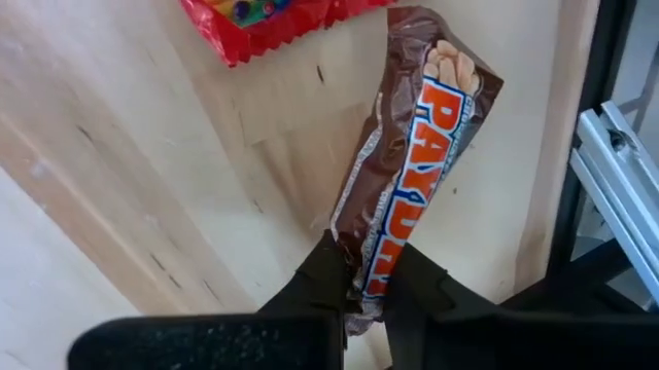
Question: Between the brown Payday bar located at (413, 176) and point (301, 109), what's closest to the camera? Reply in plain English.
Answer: In this photo, of the brown Payday bar located at (413, 176) and point (301, 109), the one closer to the camera is the brown Payday bar located at (413, 176).

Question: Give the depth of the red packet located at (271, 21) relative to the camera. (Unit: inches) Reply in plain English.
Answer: The z-distance from the camera to the red packet located at (271, 21) is 3.0 inches.

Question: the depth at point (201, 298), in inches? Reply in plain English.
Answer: The distance from the camera to point (201, 298) comes out to 4.5 inches.

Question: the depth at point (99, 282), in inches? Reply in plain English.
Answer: The distance from the camera to point (99, 282) comes out to 3.9 inches.

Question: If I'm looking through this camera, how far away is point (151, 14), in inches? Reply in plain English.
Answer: Along the camera's viewing axis, point (151, 14) is 2.9 inches out.

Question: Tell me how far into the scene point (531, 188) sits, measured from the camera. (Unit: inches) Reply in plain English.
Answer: Looking through the camera, point (531, 188) is about 6.3 inches away.

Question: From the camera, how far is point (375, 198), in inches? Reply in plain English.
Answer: Measured from the camera, point (375, 198) is 3.0 inches away.

